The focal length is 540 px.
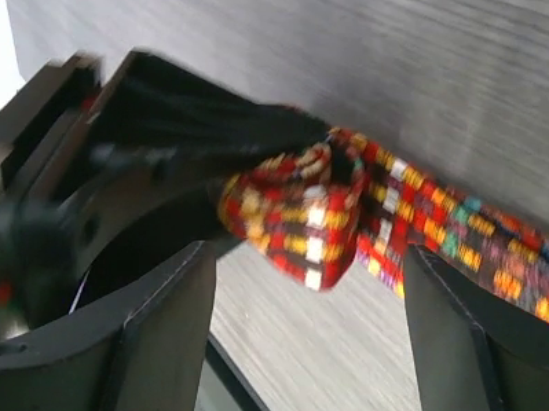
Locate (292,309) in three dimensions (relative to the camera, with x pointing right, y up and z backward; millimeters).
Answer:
(10, -56, -291)

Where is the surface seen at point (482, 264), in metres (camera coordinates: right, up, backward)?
(0.064, -0.018, -0.162)

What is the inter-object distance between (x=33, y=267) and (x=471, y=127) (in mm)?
129

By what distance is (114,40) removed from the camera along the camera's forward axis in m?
0.401

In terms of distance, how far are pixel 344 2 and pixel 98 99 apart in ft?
0.304

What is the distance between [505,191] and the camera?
15.8 cm

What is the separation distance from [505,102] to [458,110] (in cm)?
1.7

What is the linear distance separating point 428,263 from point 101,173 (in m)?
0.089

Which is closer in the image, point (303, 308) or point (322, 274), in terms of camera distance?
point (322, 274)

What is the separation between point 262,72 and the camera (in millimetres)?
250

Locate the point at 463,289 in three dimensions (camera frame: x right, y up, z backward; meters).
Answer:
(0.037, -0.016, -0.103)

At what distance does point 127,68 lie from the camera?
0.194 m

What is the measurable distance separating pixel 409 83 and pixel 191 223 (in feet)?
0.302

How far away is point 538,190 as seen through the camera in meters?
0.149

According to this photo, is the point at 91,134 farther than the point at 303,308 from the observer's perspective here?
No

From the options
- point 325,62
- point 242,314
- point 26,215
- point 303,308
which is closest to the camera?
point 26,215

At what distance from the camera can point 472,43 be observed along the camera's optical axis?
6.04 inches

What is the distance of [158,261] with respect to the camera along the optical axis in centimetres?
19.3

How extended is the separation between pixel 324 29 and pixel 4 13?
628mm

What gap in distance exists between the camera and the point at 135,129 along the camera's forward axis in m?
0.187

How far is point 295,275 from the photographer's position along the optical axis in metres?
0.195

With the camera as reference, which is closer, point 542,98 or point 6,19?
point 542,98

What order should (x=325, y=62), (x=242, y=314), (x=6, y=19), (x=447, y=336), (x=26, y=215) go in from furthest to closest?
(x=6, y=19) > (x=242, y=314) > (x=325, y=62) > (x=26, y=215) > (x=447, y=336)
